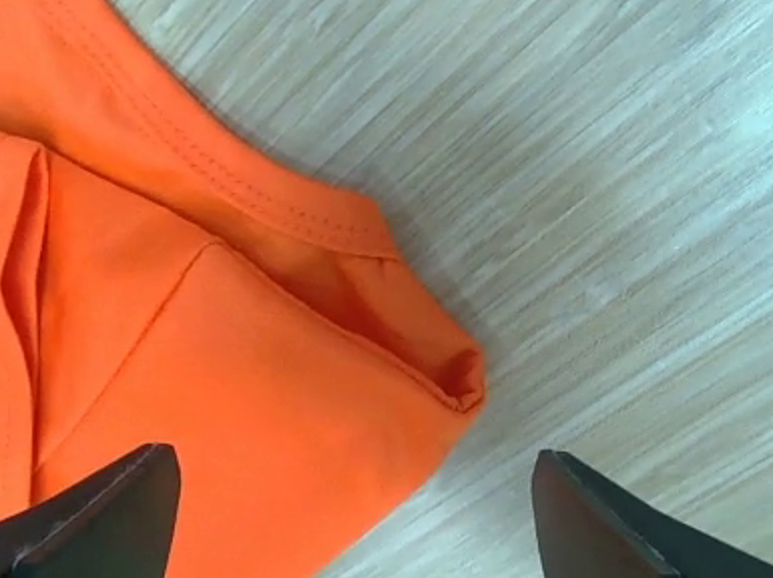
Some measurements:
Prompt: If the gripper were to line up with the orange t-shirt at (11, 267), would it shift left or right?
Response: left

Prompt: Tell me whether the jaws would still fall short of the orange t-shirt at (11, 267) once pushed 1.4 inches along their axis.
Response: yes

